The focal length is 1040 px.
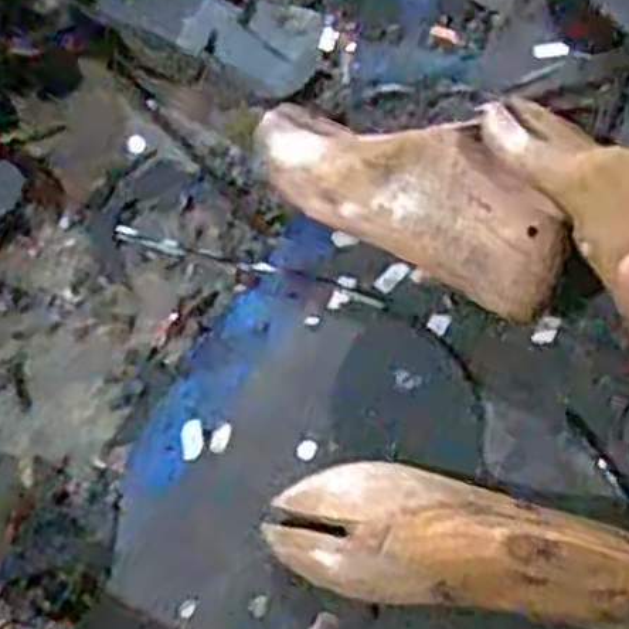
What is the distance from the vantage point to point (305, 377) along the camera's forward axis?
70.2cm

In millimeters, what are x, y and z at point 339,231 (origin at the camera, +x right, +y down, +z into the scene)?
(17, -57, 713)

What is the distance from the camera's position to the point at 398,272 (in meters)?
0.700

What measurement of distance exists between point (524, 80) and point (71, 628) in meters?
0.485

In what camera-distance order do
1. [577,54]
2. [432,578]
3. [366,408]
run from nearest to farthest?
[432,578], [366,408], [577,54]

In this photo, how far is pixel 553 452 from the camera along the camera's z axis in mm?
640

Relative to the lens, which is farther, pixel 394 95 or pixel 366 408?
pixel 394 95

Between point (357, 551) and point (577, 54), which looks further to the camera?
point (577, 54)

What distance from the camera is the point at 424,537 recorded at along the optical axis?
23.93 inches

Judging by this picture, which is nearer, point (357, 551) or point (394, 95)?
point (357, 551)

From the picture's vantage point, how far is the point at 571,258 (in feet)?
2.054

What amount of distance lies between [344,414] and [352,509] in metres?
0.074

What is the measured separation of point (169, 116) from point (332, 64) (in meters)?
0.130

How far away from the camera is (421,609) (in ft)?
1.983

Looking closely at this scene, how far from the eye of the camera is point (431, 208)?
65.7 cm

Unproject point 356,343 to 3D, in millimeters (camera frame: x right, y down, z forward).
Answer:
(28, 19, 697)

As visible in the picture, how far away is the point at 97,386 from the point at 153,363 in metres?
0.041

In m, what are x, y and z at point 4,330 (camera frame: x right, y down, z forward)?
(-0.216, 0.010, 0.759)

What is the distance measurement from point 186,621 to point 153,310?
0.210 meters

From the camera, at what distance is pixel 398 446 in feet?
2.195

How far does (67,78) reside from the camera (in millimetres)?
785

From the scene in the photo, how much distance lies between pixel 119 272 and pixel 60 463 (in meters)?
0.136

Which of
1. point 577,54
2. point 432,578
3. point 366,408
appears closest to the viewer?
point 432,578
